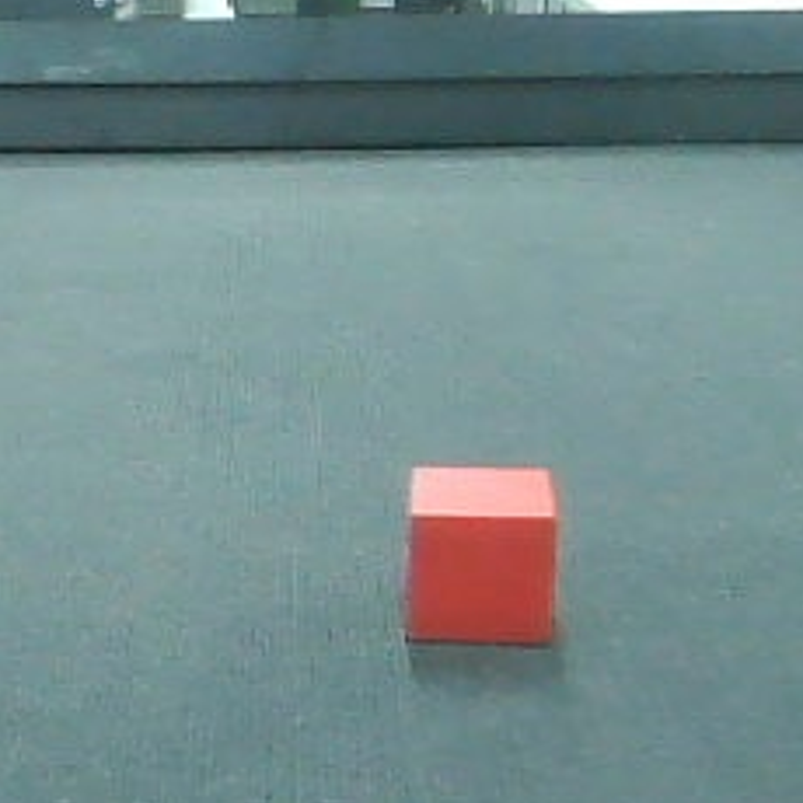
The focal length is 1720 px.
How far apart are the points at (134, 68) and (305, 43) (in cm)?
10.7
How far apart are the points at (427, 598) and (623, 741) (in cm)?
6.7
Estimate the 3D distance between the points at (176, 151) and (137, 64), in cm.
5.8
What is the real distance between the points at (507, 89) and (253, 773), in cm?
79.2
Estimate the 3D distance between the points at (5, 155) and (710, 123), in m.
0.44
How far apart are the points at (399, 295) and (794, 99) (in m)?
0.44
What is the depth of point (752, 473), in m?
0.54
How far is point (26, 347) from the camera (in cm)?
70.6
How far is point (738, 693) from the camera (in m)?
0.40
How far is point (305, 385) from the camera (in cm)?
65.1
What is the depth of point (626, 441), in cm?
57.5
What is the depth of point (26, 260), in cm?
83.2
